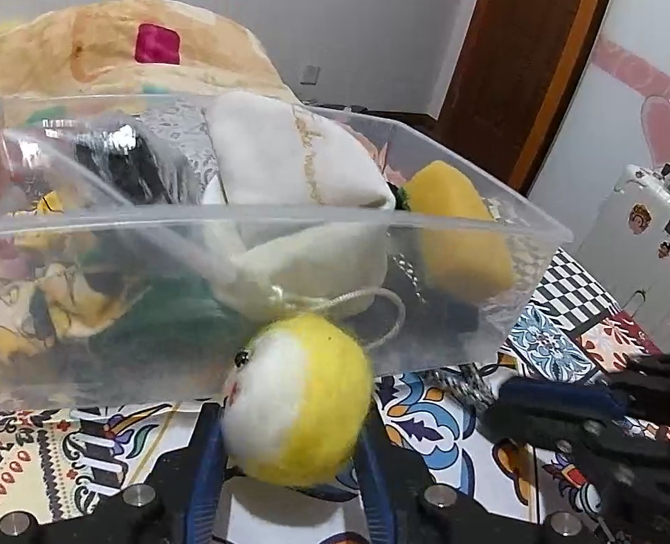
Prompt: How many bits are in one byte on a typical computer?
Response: Eight bits

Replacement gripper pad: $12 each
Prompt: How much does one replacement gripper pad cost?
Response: $12

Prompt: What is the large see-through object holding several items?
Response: A clear plastic bin

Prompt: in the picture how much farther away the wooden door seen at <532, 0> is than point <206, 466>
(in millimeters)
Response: 1517

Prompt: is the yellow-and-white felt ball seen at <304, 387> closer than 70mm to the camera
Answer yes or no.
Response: No.

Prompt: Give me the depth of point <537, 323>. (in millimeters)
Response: 263

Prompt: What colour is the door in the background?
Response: The door is brown.

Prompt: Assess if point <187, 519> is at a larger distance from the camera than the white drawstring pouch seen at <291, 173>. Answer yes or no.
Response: No.

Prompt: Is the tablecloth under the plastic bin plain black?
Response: No, the tablecloth has a colourful mix of patterns.

